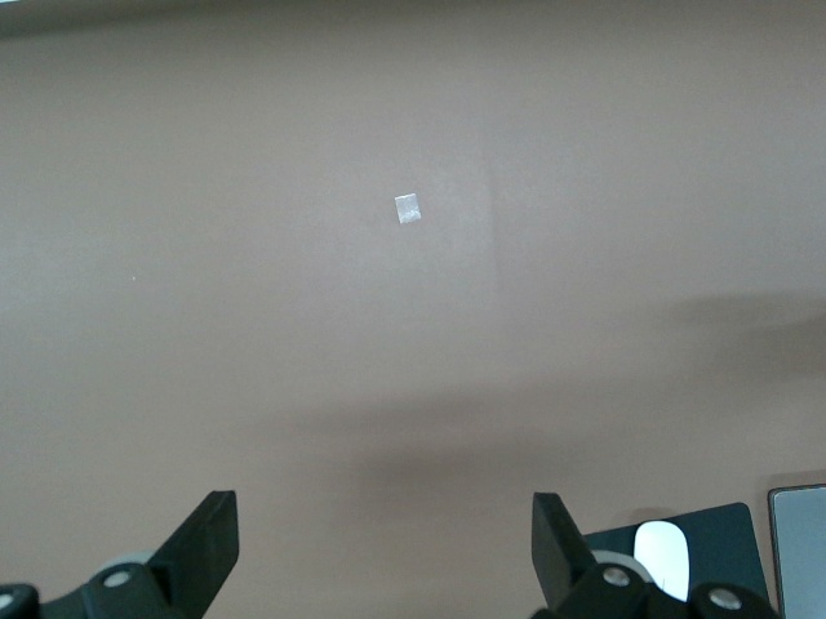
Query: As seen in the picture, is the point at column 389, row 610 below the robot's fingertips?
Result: yes
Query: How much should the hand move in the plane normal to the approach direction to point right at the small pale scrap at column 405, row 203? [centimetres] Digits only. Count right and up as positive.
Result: -0.3, 15.2
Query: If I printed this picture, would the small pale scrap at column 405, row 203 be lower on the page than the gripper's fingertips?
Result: no
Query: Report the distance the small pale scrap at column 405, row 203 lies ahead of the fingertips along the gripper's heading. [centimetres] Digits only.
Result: 40.8
